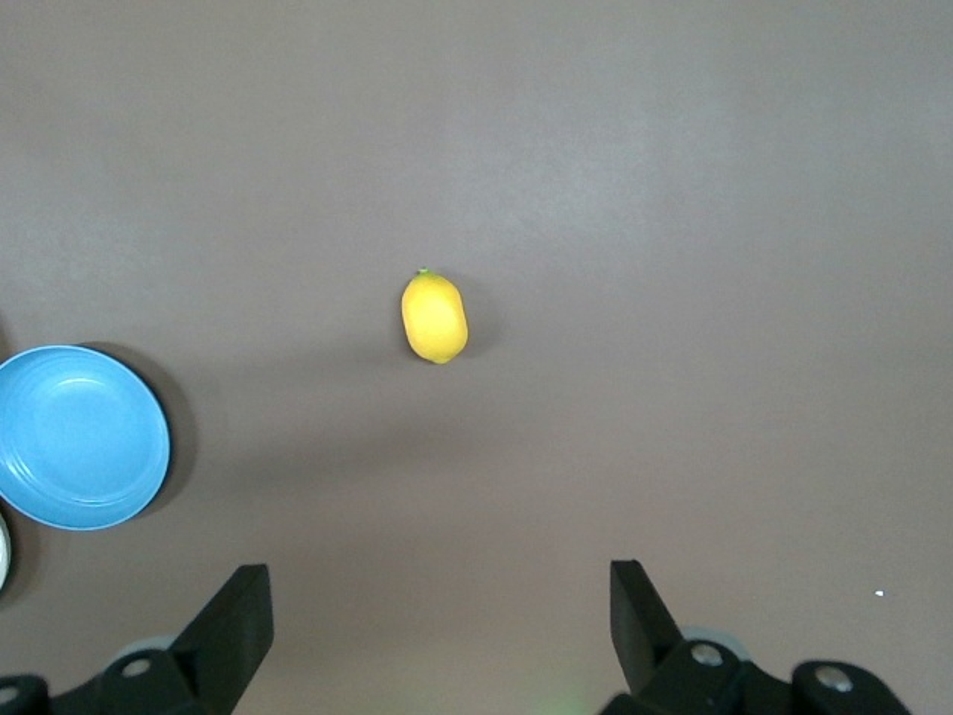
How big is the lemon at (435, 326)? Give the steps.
Physical size ≈ 9.5 cm
Edge pixels: (424, 268), (443, 363)
Size in the image = √((443 - 424)² + (363 - 268)²) = 97 px
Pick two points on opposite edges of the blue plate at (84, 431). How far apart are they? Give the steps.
Physical size ≈ 19.3 cm
Edge pixels: (84, 349), (84, 529)
Size in the image = 529 - 349 = 180 px
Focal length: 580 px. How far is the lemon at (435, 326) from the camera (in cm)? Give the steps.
Depth = focal length × physical size / size in the image = 580 × 9.5 / 97 = 56.8 cm
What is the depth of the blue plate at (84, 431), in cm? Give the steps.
Depth = focal length × physical size / size in the image = 580 × 19.3 / 180 = 62.2 cm
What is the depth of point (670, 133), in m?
0.563
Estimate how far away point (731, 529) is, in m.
0.635
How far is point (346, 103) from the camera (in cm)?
55.7
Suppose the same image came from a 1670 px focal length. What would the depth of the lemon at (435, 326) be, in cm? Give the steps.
Depth = focal length × physical size / size in the image = 1670 × 9.5 / 97 = 163.6 cm
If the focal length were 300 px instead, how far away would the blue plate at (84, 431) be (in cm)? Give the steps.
Depth = focal length × physical size / size in the image = 300 × 19.3 / 180 = 32.2 cm
